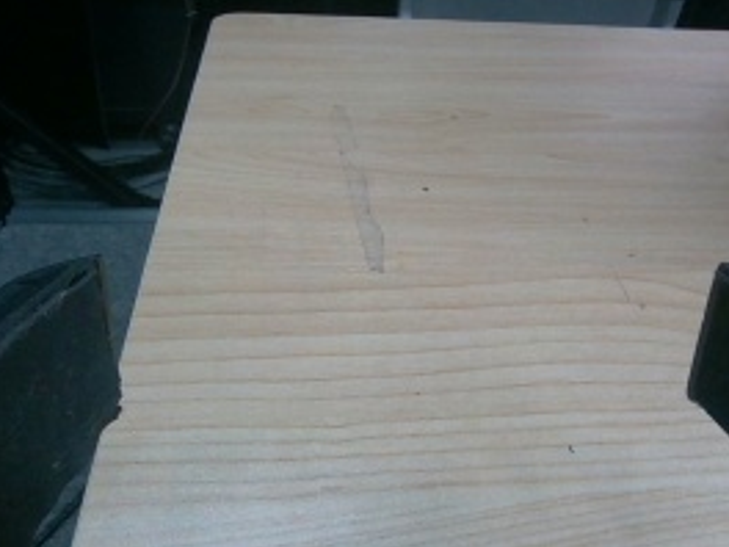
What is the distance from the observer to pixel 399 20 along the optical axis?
486mm

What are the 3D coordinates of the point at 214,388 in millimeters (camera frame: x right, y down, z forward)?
(-42, 32, 165)

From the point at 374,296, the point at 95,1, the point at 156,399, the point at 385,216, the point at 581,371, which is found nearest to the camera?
the point at 156,399

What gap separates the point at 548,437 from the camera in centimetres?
16.0

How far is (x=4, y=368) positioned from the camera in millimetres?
65

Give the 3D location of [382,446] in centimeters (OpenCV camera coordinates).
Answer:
(0.4, 4.4, 15.4)

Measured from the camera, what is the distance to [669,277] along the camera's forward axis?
0.22 meters

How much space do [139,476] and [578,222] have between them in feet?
0.63

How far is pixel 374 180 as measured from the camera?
26.5 cm

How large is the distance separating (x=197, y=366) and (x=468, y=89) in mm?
265

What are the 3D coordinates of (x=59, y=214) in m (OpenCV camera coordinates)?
(-0.680, -0.133, 1.311)

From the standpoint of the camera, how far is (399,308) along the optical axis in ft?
0.65

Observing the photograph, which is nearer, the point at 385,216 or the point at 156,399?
the point at 156,399

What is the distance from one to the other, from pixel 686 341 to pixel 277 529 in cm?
14.2

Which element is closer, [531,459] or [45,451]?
[45,451]

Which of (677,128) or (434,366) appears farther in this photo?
(677,128)

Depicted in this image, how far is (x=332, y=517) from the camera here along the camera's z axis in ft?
0.45

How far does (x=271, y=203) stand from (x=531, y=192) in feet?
0.38

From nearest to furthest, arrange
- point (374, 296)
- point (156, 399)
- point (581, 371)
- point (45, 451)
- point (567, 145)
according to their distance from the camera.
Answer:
point (45, 451) → point (156, 399) → point (581, 371) → point (374, 296) → point (567, 145)

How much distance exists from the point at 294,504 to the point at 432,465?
0.116 feet

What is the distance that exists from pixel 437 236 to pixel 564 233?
0.05 metres

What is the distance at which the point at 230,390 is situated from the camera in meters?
0.17

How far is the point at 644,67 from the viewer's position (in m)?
0.43
